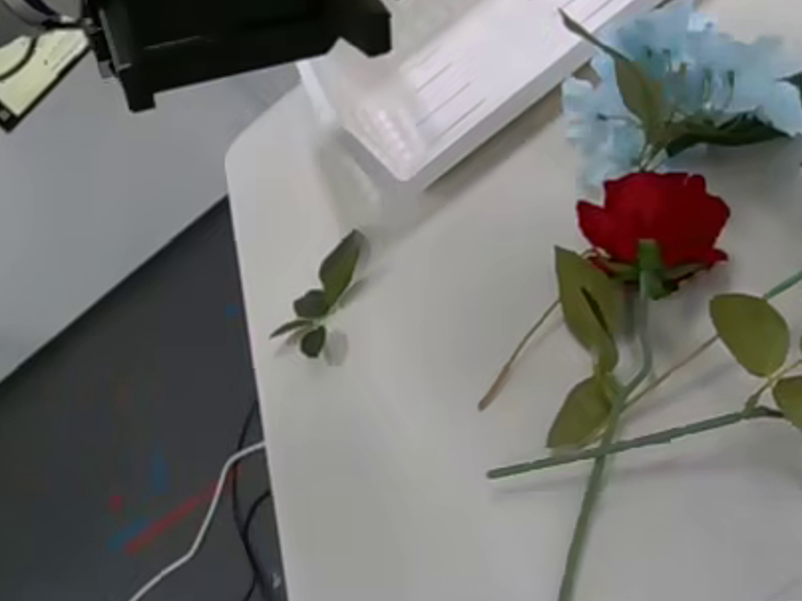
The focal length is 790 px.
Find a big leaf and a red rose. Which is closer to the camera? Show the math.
Big leaf: pixel (757, 335), depth ≈ 39.3 cm
Red rose: pixel (683, 225), depth ≈ 47.2 cm
Depths: 39.3 < 47.2
Answer: big leaf
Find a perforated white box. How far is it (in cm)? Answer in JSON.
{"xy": [474, 12], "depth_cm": 90.3}
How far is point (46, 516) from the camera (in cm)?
228.7
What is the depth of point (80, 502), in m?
2.226
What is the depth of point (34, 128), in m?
2.533
